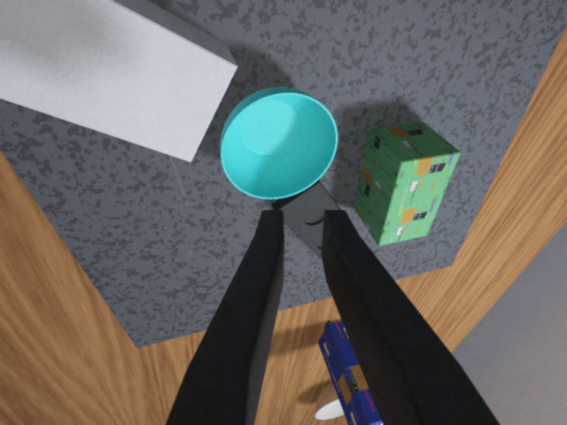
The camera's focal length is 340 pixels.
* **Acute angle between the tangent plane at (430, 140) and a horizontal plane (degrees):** 90
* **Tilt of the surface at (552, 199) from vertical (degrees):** 90
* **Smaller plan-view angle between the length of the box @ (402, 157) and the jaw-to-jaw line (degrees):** 90
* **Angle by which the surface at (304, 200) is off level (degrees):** 0
